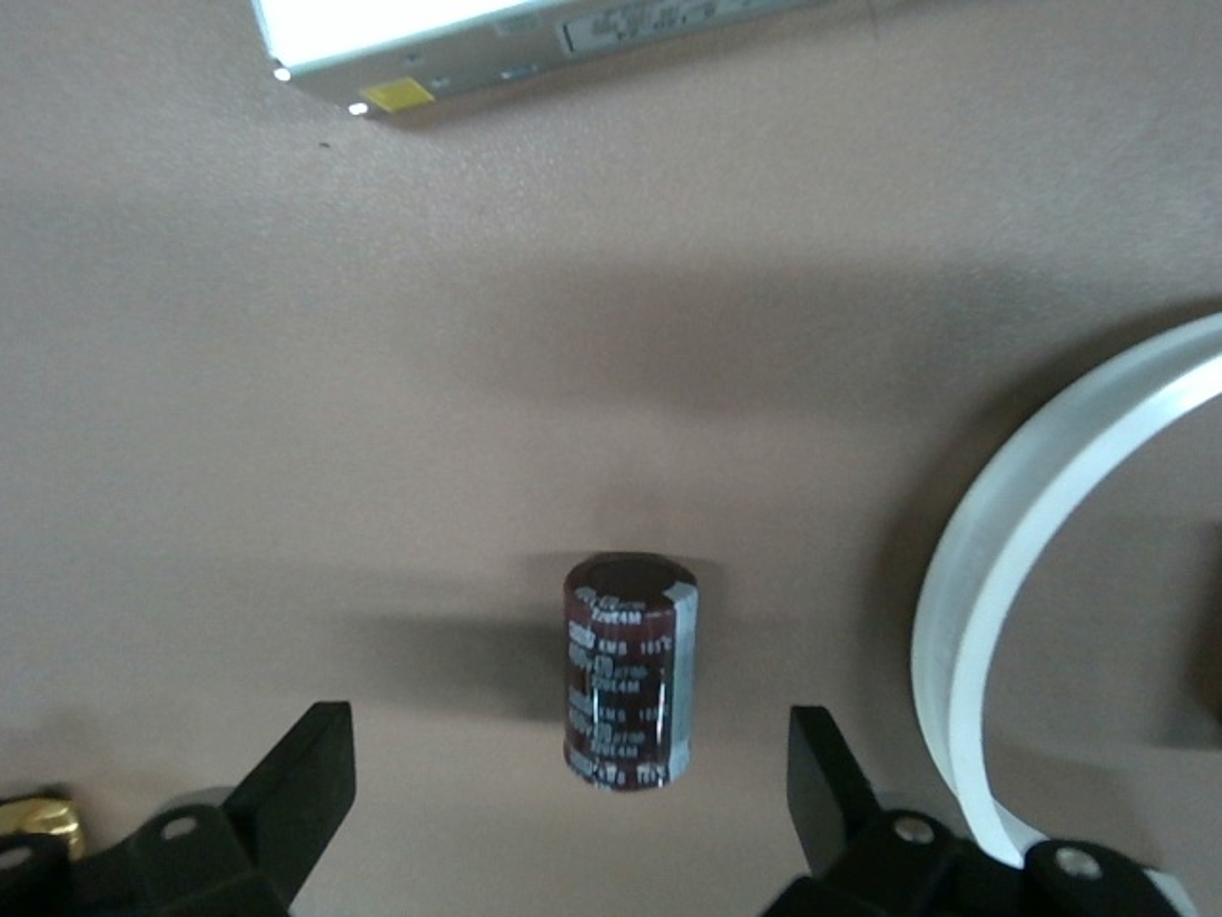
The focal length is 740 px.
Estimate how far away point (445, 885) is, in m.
0.210
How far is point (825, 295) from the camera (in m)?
0.161
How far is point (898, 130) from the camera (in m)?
0.151
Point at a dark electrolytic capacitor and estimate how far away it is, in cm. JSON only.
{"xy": [631, 602], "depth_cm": 15.5}
